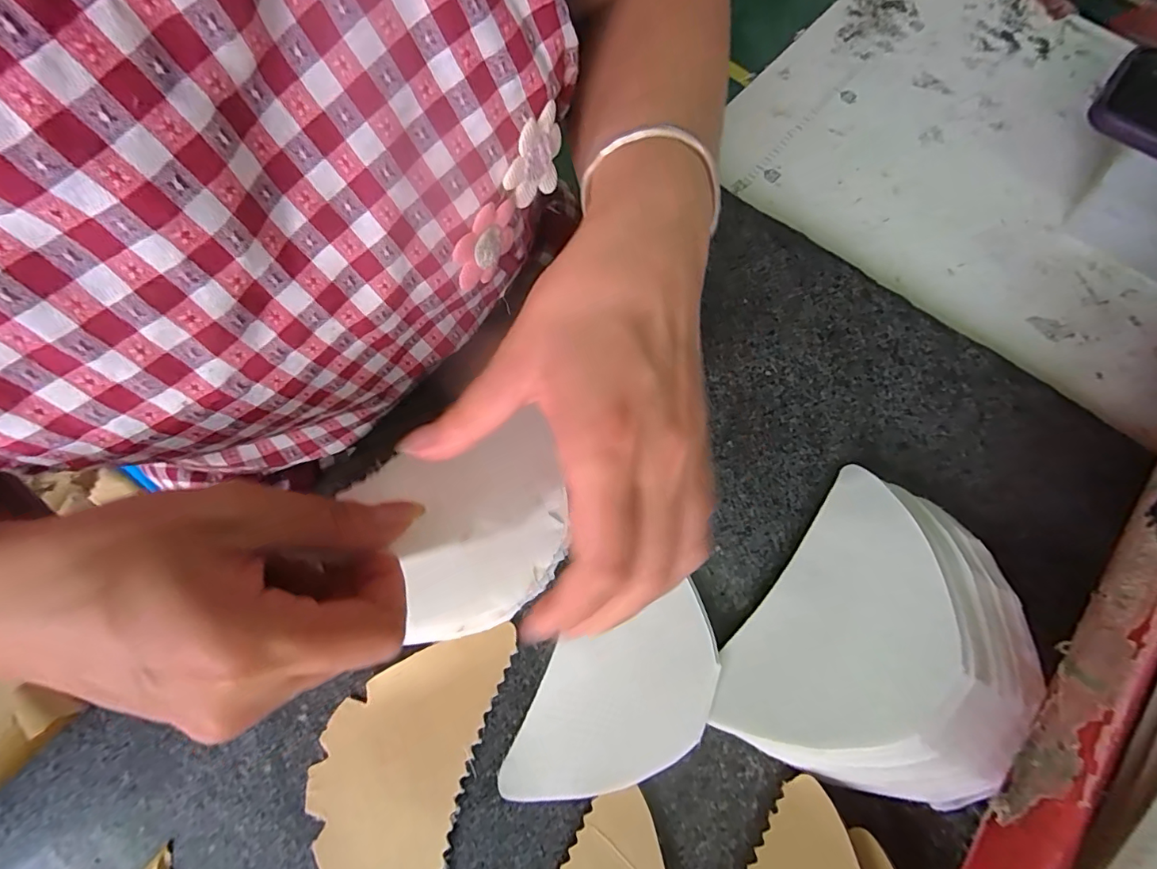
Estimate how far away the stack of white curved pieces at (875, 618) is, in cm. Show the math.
Edges: (765, 595), (1030, 728)
Physical size ≈ 13.8 cm
Apparent size = √((1030 - 765)² + (728 - 595)²) = 297 px
Focal length ≈ 490 px
Distance from the camera = focal length × physical size / apparent size = 490 × 13.8 / 297 = 22.8 cm
